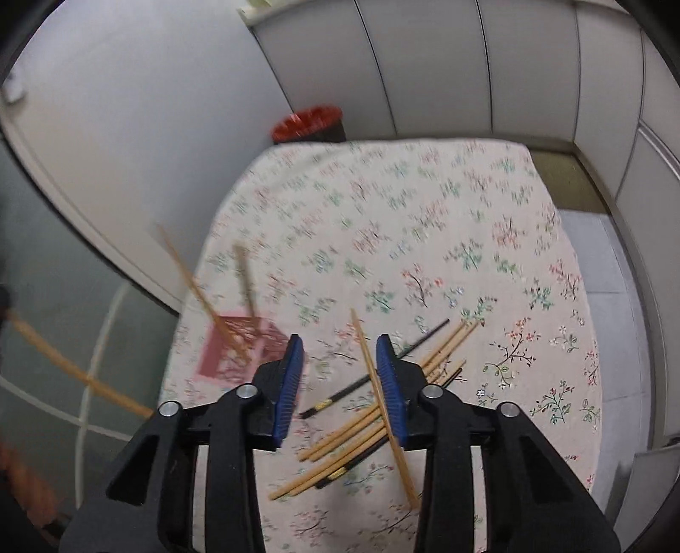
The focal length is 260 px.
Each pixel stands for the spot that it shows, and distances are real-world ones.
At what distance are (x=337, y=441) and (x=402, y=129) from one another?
103.6 cm

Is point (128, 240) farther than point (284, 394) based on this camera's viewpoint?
Yes

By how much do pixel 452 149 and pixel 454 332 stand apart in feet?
1.136

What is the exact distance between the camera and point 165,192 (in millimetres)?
482

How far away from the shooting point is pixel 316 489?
206 mm

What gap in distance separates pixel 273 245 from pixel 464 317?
311 mm

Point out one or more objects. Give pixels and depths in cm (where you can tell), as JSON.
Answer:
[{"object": "chopstick", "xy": [374, 374]}, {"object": "floral tablecloth", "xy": [404, 221], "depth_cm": 36.4}]

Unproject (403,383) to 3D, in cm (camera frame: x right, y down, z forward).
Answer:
(2.2, 3.7, 8.4)

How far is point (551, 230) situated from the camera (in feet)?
0.894

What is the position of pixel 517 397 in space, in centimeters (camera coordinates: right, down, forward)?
(17.5, 11.8, 19.5)

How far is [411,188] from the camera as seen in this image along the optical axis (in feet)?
1.293

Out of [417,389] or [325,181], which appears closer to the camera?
[417,389]

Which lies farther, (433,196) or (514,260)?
(433,196)

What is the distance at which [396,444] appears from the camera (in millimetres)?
214

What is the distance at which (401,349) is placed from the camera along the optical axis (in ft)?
0.889

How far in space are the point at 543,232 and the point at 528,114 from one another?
2.598 feet

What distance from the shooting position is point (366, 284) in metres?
0.329

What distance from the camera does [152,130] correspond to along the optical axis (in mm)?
409
